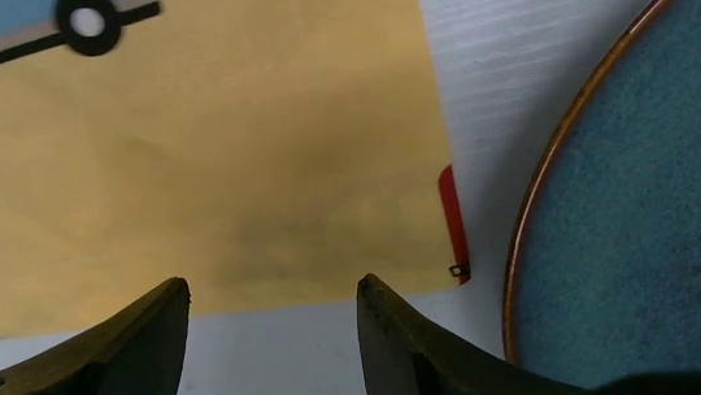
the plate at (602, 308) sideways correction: right by 4 inches
